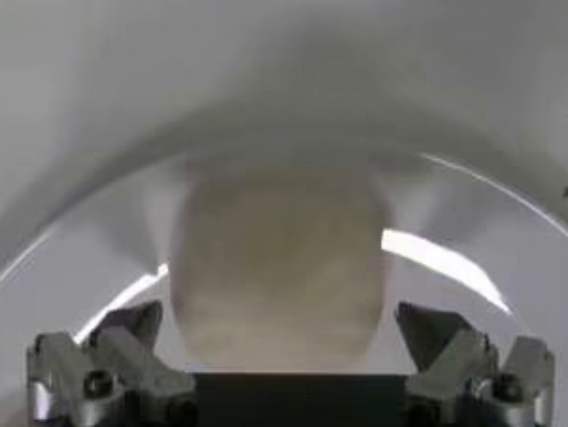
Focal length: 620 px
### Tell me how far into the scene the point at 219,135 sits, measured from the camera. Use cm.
25.5 centimetres

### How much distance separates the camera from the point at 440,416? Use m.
0.150 metres

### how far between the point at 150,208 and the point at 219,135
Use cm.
4.2 centimetres

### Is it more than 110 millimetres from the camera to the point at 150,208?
yes

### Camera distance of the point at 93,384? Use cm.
14.7 centimetres

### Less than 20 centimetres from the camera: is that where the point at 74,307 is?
no

